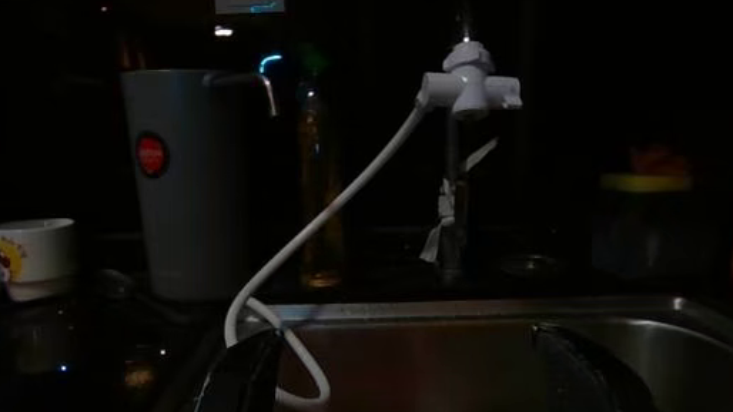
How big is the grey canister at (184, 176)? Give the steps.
True span ≈ 23.3 cm
Edge pixels: (183, 69), (187, 300)
Span in pixels = √((187 − 183)² + (300 − 69)²) = 231 px
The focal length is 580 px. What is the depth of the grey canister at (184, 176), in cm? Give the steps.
Depth = focal length × true span ÷ span in pixels = 580 × 23.3 ÷ 231 = 58.5 cm
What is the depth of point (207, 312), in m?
0.589
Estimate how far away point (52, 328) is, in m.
0.544
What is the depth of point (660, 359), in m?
0.612
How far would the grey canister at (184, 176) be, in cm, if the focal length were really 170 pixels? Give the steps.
Depth = focal length × true span ÷ span in pixels = 170 × 23.3 ÷ 231 = 17.1 cm
